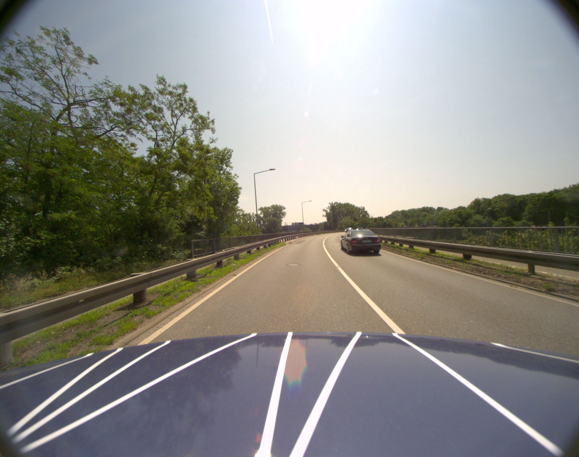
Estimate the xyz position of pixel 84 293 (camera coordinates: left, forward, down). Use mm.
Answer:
(5935, 5839, 1787)

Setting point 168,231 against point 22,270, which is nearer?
point 22,270

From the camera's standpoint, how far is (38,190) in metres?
6.69

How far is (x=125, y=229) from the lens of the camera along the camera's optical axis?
8401 mm

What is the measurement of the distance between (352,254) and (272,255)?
5.13 meters

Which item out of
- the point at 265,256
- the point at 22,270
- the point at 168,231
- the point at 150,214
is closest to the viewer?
the point at 22,270

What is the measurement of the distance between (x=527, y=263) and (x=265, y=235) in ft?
74.5

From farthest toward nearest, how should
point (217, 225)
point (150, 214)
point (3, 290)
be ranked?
1. point (217, 225)
2. point (150, 214)
3. point (3, 290)

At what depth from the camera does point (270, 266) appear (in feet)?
30.6

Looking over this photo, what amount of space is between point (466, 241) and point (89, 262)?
54.6ft

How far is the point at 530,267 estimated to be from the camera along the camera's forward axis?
4997 millimetres

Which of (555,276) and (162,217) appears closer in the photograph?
(555,276)

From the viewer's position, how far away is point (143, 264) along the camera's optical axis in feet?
29.2

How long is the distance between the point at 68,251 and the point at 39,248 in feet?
4.28

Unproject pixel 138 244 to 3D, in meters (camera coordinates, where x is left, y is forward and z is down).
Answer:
(7.22, 9.65, 0.65)

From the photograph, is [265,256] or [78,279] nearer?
[78,279]

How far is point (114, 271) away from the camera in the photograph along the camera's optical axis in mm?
7227

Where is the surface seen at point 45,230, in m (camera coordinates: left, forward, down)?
(7.50, 6.22, 0.00)

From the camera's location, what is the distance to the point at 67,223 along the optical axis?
6.33 m

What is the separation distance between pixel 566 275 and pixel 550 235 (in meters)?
6.00

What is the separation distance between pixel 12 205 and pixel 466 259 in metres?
13.2

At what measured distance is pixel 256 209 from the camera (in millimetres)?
24342

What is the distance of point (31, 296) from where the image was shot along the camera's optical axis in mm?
4870
